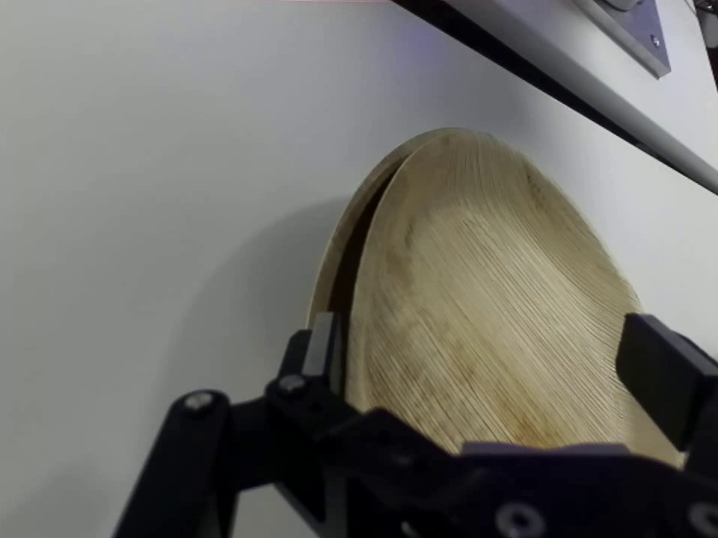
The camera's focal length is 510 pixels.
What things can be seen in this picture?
Two stacked light brown plates, a black gripper, a white surface and a pale bar with a metal plate on it.
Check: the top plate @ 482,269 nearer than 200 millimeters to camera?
no
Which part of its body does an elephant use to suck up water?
Its trunk
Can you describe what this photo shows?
A black gripper is around the edge of a light brown, wood-like plate that seems to be stacked on another one. They are on a plain white surface, and a pale bar with a dark edge crosses the upper right corner.
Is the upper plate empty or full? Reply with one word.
Empty
